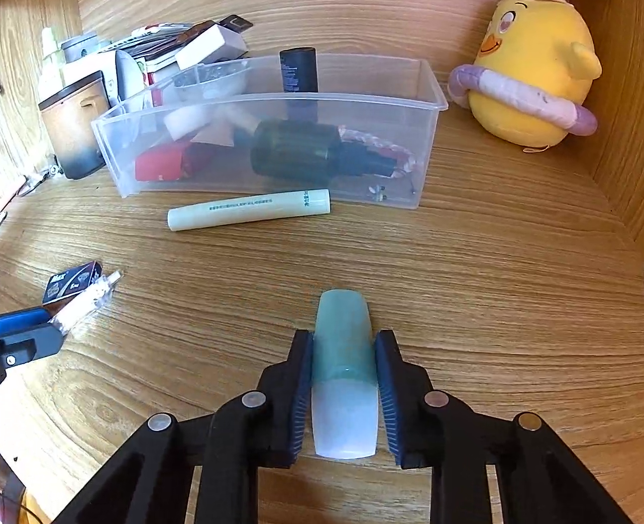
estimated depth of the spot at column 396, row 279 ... 6.1 inches.
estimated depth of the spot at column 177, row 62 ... 12.8 inches.
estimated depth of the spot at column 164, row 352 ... 5.2 inches.
